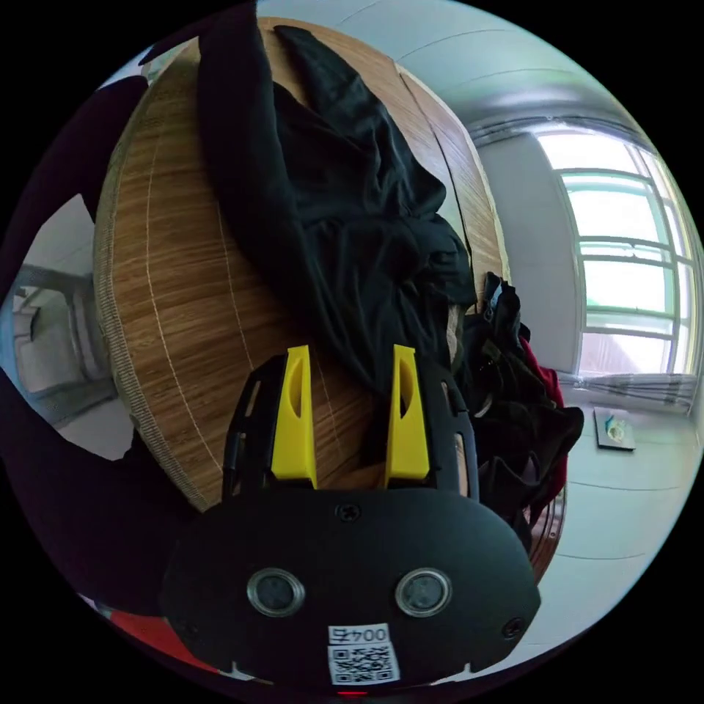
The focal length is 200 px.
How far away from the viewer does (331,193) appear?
17.9cm

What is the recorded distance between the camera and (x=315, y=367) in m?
0.222

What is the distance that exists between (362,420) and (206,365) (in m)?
0.209

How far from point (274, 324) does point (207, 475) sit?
16.1 cm

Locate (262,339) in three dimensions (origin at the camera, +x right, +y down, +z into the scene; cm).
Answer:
(-8.4, -1.8, 17.9)

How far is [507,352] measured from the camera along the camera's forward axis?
52.1 centimetres

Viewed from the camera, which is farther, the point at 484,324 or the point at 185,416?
the point at 484,324

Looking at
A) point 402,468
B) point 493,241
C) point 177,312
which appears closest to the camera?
point 402,468

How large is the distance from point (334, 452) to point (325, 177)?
33.0cm

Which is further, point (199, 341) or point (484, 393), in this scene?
point (484, 393)

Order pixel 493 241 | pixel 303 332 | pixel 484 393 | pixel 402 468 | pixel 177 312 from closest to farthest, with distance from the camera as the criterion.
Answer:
pixel 402 468, pixel 177 312, pixel 303 332, pixel 484 393, pixel 493 241

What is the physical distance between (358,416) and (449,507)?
9.26 inches

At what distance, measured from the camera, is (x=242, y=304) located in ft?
0.535

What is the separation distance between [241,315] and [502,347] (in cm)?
66.0

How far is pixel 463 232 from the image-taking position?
1.577ft

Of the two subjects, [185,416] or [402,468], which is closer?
[402,468]

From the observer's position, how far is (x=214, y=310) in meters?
0.147

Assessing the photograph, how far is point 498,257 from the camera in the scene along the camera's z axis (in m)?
0.794

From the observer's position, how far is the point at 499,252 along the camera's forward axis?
829 mm

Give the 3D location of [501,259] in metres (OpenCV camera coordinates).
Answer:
(0.784, -0.520, 0.843)

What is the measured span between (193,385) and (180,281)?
8.6cm

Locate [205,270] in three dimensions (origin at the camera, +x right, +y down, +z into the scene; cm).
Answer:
(-12.3, -7.3, 13.5)

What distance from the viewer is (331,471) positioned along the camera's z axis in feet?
0.823
